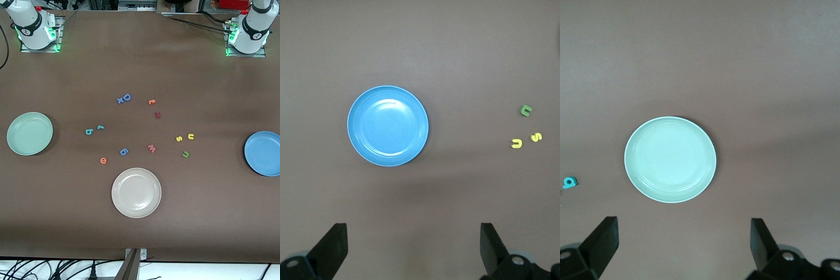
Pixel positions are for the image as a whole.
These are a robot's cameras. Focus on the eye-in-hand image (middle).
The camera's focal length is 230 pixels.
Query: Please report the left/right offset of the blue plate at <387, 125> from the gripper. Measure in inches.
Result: left 3.7 inches
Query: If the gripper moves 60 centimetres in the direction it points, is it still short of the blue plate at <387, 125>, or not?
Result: no
